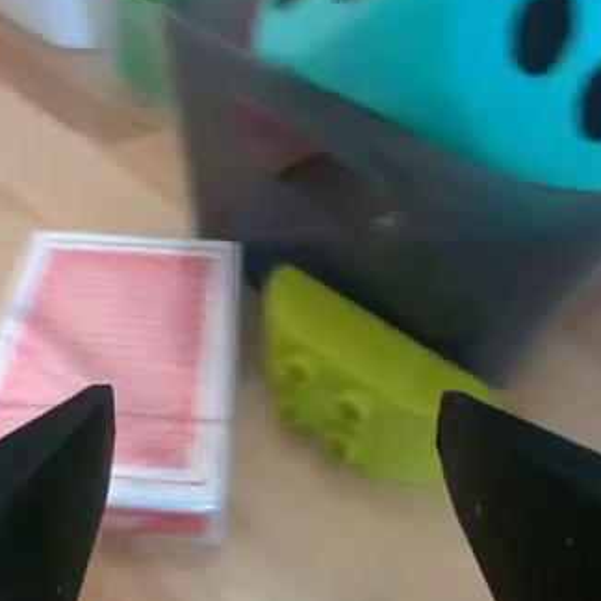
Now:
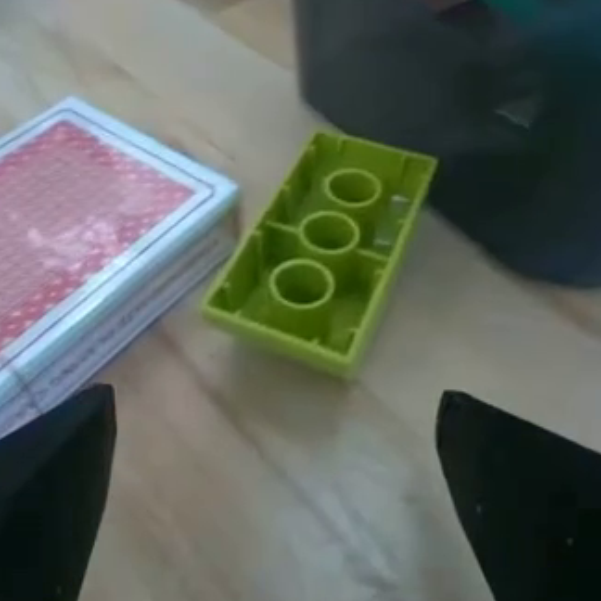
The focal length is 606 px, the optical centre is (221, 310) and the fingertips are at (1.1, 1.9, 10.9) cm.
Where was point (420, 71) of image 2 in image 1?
[281, 226]
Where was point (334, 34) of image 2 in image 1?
[220, 195]
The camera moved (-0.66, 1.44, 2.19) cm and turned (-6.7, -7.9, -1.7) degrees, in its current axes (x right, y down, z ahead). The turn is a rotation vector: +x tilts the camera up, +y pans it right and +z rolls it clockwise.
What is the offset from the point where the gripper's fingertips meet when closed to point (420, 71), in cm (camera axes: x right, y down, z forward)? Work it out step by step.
Match in image 1: (281, 226)
Lens distortion: small
Corrected for the turn = (281, 226) rotated by (6.7, 7.9, 1.7) degrees = (373, 152)
Parallax in y = 152 - 71 = 81 px
Pixels from centre = 152 - 310 = -158 px
Depth = (focal length * move down - pixels from centre * move ahead) / parallax = (606 * 1.44 - (-158) * 2.19) / 81 = (872.64 - (-346.02)) / 81 = 1218.66 / 81 = 15.0 cm
Right of the camera = (x - centre x) * depth / focal length = (420 - 221) * 15.0 / 606 = 4.9 cm
Down from the camera = (y - centre y) * depth / focal length = (71 - 310) * 15.0 / 606 = -5.9 cm
From the fingertips = (right, down, depth) - fingertips = (4.9, -5.9, 15.0) - (1.1, 1.9, 10.9) = (3.8, -7.8, 4.1) cm
Is that point where the fingertips would close? no
